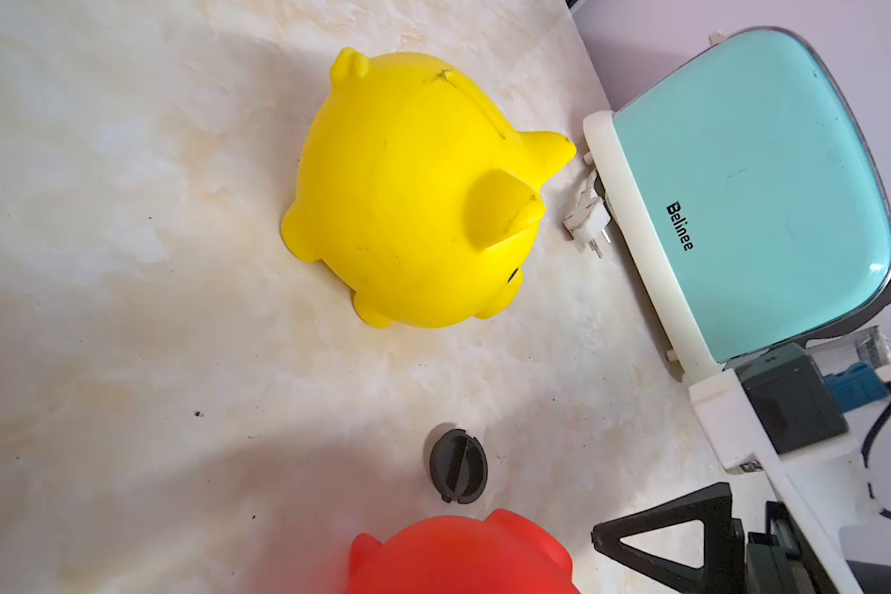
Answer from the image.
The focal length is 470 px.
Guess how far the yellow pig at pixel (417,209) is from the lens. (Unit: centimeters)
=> I'd estimate 18.5cm.
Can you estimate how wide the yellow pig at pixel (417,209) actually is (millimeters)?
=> The yellow pig at pixel (417,209): about 104mm.
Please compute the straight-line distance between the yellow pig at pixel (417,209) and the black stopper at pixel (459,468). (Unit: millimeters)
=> ~133mm
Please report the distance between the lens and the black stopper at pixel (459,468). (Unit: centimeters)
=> Somewhere near 25.6cm.
